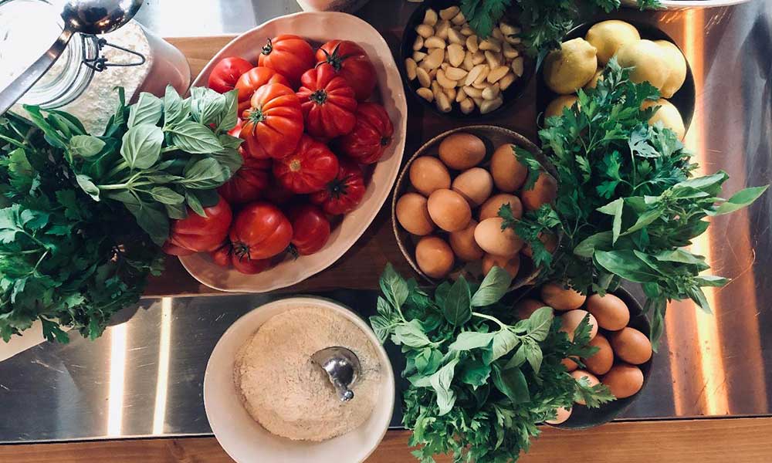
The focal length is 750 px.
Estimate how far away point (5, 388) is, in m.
1.029
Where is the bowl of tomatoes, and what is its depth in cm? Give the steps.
Location: (297, 150)
Endpoints: (242, 289), (353, 16)
Apparent size = √((353 − 242)² + (289 − 16)²) = 295 px
Real size ≈ 35.1 cm
Distance = focal length × real size / apparent size = 750 × 35.1 / 295 = 89.2 cm
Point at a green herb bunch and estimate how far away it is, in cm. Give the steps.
Location: (624, 200)
Endpoints: (578, 93), (661, 329)
Apparent size = √((661 − 578)² + (329 − 93)²) = 250 px
Real size ≈ 25.4 cm
Distance = focal length × real size / apparent size = 750 × 25.4 / 250 = 76.2 cm
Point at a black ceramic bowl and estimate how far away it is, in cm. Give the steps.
Location: (646, 33)
Endpoints: (540, 68), (692, 79)
Apparent size = √((692 − 540)² + (79 − 68)²) = 152 px
Real size ≈ 19.2 cm
Distance = focal length × real size / apparent size = 750 × 19.2 / 152 = 94.7 cm
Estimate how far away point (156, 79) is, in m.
0.884
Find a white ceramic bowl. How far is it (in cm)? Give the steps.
Location: (381, 174)
Endpoints: (282, 287), (351, 16)
Apparent size = √((351 − 282)² + (287 − 16)²) = 280 px
Real size ≈ 34.6 cm
Distance = focal length × real size / apparent size = 750 × 34.6 / 280 = 92.7 cm
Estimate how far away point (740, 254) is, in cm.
103.6
